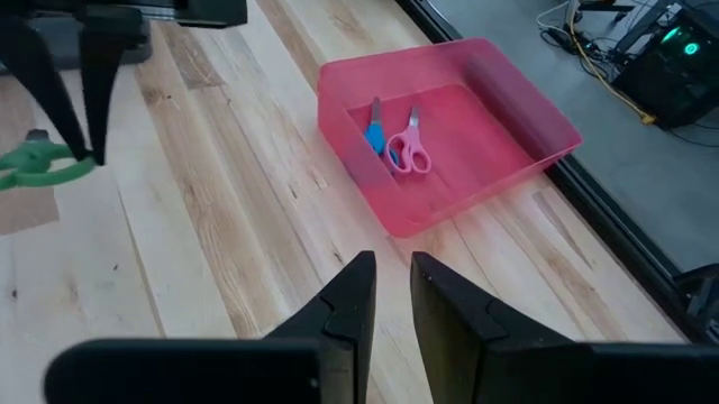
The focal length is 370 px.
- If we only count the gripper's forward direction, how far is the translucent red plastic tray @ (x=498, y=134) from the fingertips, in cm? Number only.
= 38.5
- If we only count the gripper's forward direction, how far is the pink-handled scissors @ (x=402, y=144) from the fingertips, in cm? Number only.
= 31.7
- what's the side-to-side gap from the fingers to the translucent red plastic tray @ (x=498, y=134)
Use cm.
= right 17.1
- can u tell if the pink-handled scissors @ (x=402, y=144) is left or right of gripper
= right
